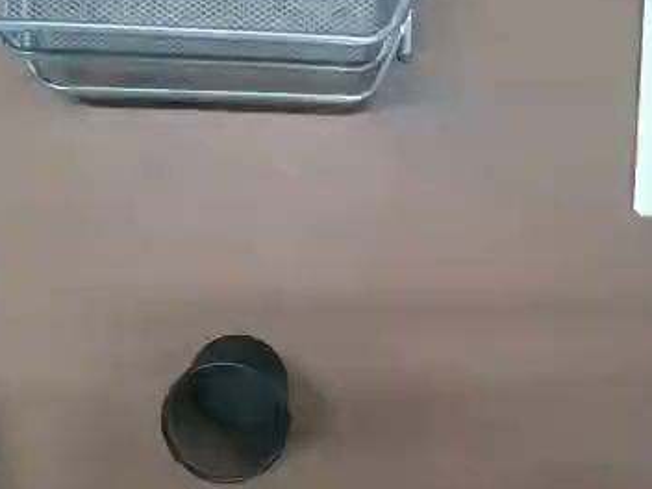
3D dist the surface at (34,169) to the surface at (212,391) (inches) = 8.9
range the surface at (260,152) to the surface at (452,428) (inches) = 10.9
the surface at (34,169) camera depth (inches) = 22.1
viewer distance to the surface at (212,391) (inches) = 22.5
the surface at (347,186) distance to camera (inches) = 22.4
